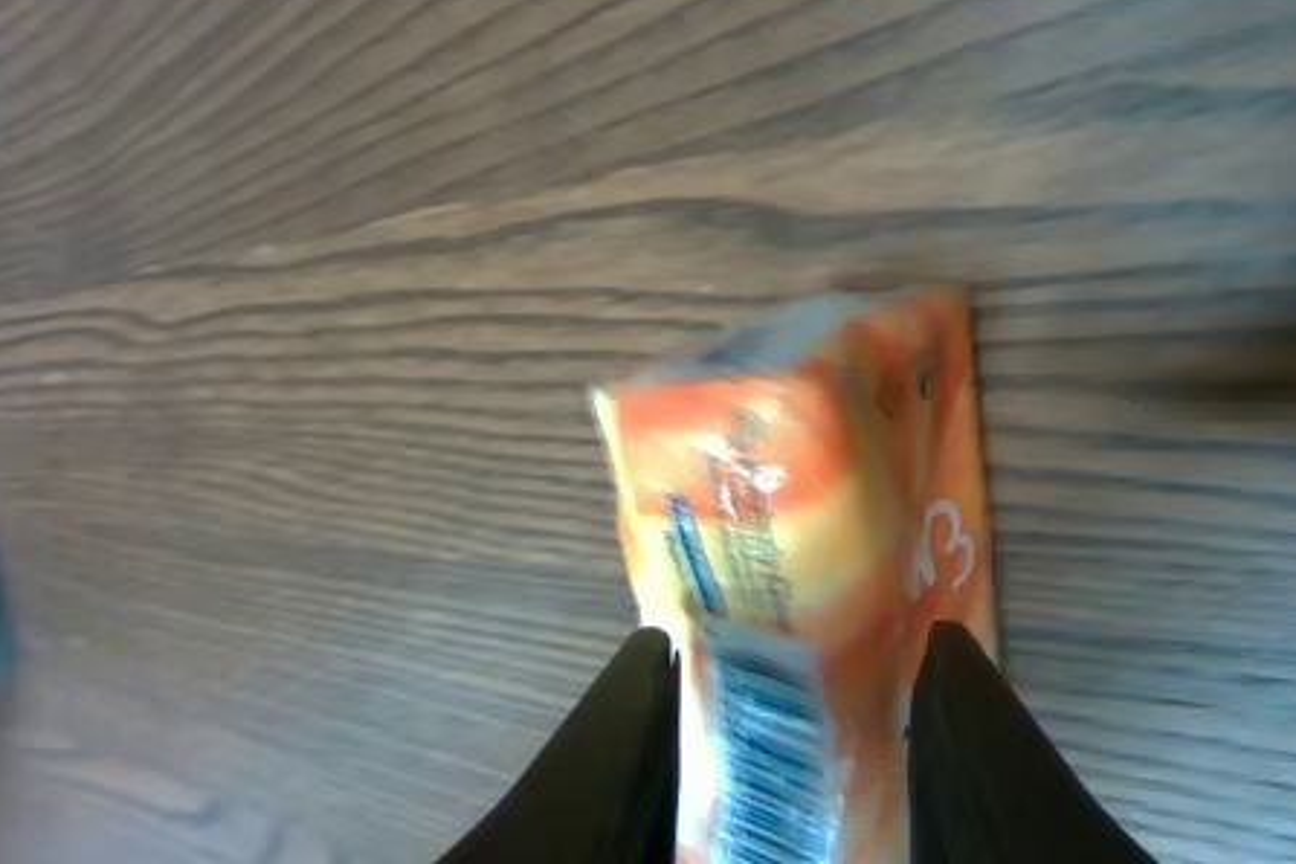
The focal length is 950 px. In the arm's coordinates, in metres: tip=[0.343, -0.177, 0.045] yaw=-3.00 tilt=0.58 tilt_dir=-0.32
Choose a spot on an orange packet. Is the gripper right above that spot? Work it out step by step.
Orange packet: at (792, 442)
Spot straight below the gripper: (771, 677)
Offset right in the picture: about 0.004 m
Offset up in the picture: about 0.027 m
Picture right, in the arm's axes = (cos(yaw), sin(yaw)) = (cos(-3.00), sin(-3.00)) = (-0.990, -0.141)
Picture up, in the arm's axes = (-sin(yaw), cos(yaw)) = (0.141, -0.990)
Move = offset right * picture right + offset up * picture up = 0.004 * (-0.990, -0.141) + 0.027 * (0.141, -0.990) = (0.000, -0.027) m
Target = tip + move = (0.343, -0.177) + (0.000, -0.027) = (0.343, -0.204) m
Distance to move = sqrt(0.000^2 + (-0.027)^2) = 0.027 m
Lined up (within 0.02 m)? 0.027 >= 0.02, so no
